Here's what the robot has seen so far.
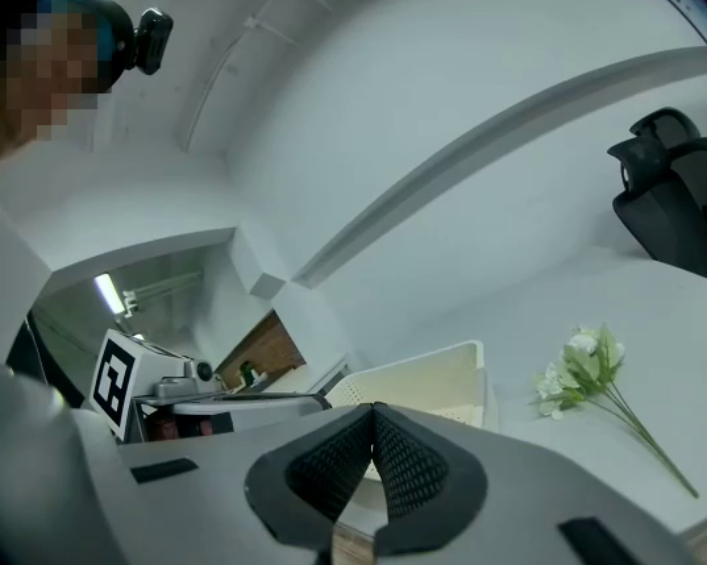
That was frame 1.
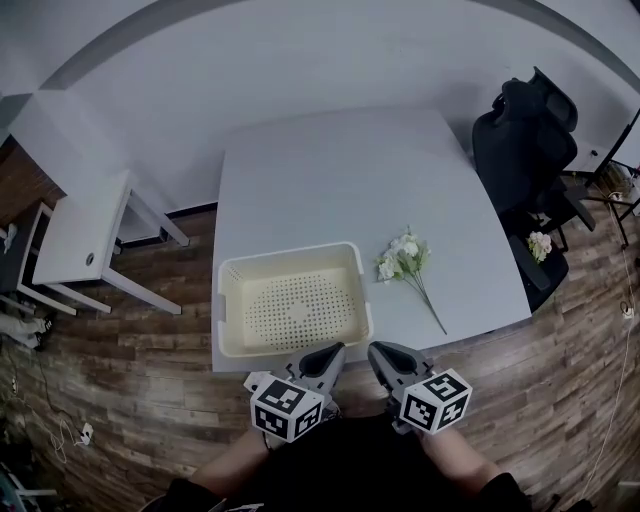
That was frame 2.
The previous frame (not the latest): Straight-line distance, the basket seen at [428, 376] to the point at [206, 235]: 184 cm.
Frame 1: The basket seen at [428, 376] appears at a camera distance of 36 cm.
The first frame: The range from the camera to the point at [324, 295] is 162 cm.
